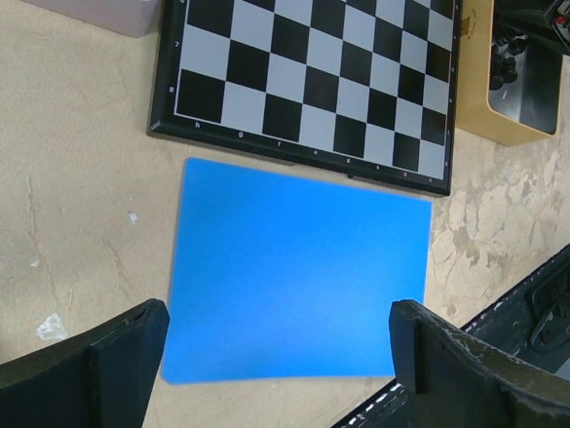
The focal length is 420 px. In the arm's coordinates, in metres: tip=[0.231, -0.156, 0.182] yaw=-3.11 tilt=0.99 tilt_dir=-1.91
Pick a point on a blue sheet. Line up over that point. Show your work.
Blue sheet: at (303, 251)
Going straight down, the gripper lands at: (179, 286)
Gap right in the image ≈ 0.097 m
Gap up in the image ≈ 0.027 m
Image right, in the arm's axes = (cos(yaw), sin(yaw)) = (cos(-3.11), sin(-3.11)) = (-1.000, -0.032)
Image up, in the arm's axes = (-sin(yaw), cos(yaw)) = (0.032, -1.000)
Move = gap right × image right + gap up × image up = 0.097 × (-1.000, -0.032) + 0.027 × (0.032, -1.000) = (-0.096, -0.030) m
Target = tip + move = (0.231, -0.156) + (-0.096, -0.030) = (0.135, -0.186) m
Distance to move = √((-0.096)² + (-0.030)²) = 0.101 m
Lined up before the move (within 0.02 m)? 0.101 ≥ 0.02, so no
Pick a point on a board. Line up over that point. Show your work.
Board: at (306, 82)
Going straight down, the gripper lands at: (179, 286)
Gap right in the image ≈ 0.090 m
Gap up in the image ≈ 0.158 m
Image right, in the arm's axes = (cos(yaw), sin(yaw)) = (cos(-3.11), sin(-3.11)) = (-1.000, -0.032)
Image up, in the arm's axes = (-sin(yaw), cos(yaw)) = (0.032, -1.000)
Move = gap right × image right + gap up × image up = 0.090 × (-1.000, -0.032) + 0.158 × (0.032, -1.000) = (-0.085, -0.161) m
Target = tip + move = (0.231, -0.156) + (-0.085, -0.161) = (0.146, -0.317) m
Distance to move = √((-0.085)² + (-0.161)²) = 0.182 m
Lined up before the move (within 0.02 m)? 0.182 ≥ 0.02, so no
